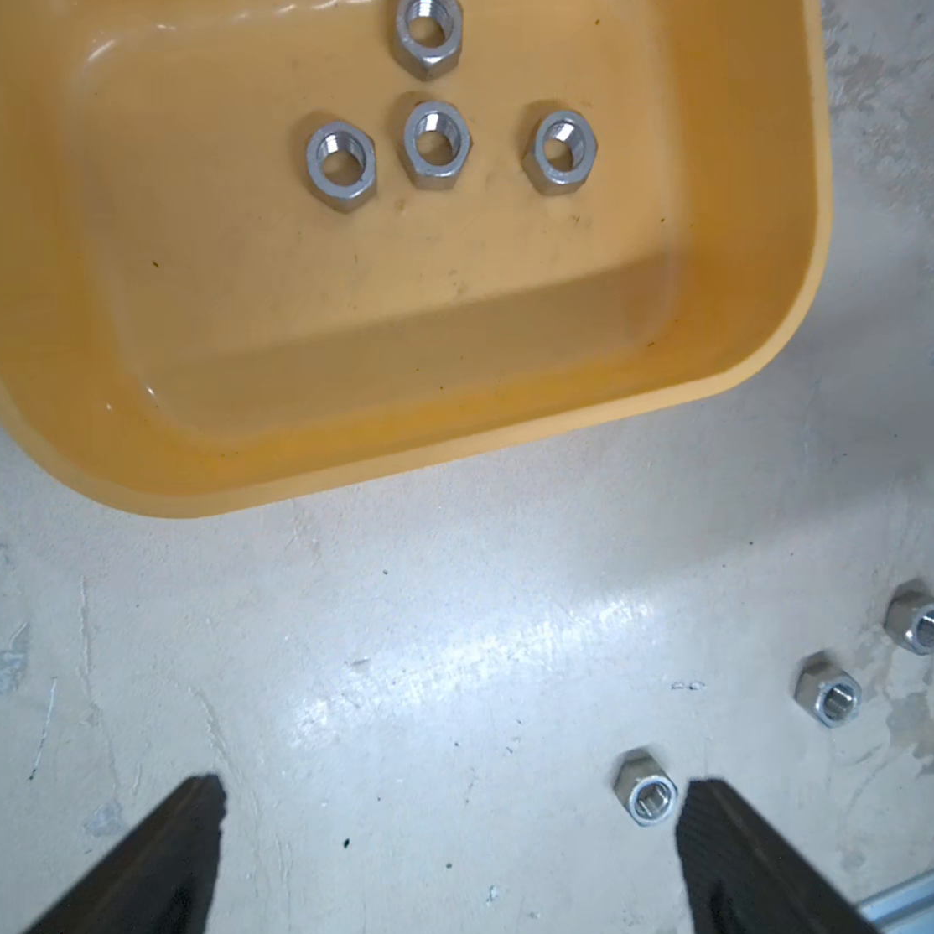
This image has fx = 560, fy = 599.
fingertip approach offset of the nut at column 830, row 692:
0.136 m.
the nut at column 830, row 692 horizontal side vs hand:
Right.
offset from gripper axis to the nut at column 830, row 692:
Right by 0.174 m / down by 0.114 m.
